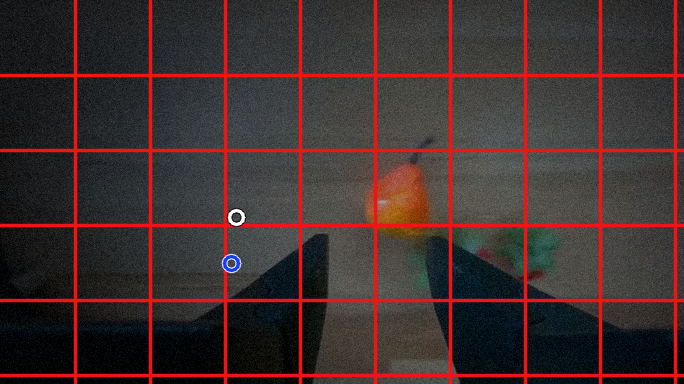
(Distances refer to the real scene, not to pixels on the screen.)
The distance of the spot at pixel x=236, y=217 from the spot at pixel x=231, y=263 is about 2.8cm.
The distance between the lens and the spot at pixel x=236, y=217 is 18.7cm.
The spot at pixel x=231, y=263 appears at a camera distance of 19.4cm.
